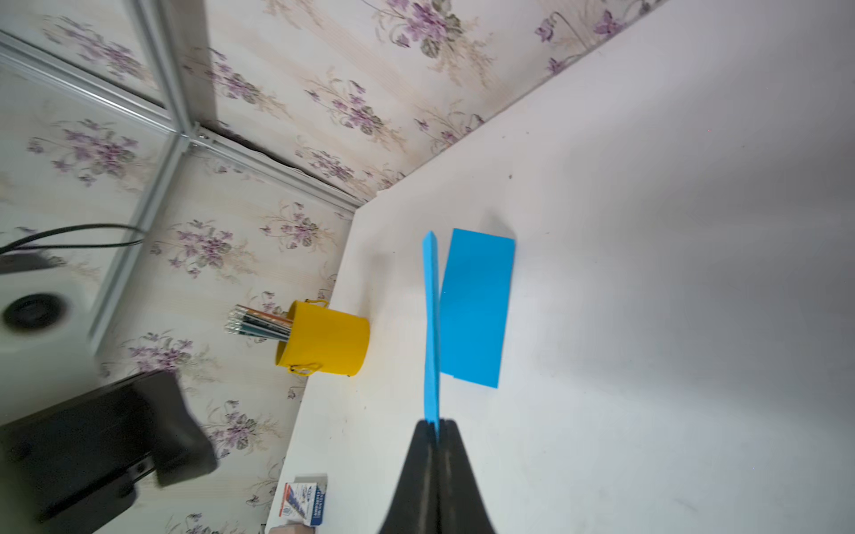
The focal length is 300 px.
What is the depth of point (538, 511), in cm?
18.7
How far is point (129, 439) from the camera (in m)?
0.18
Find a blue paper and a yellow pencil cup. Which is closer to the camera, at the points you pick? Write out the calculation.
Blue paper: pixel (479, 268), depth ≈ 26.2 cm
Yellow pencil cup: pixel (327, 343), depth ≈ 44.2 cm
Comparison: 26.2 < 44.2
Closer: blue paper
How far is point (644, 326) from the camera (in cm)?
16.8
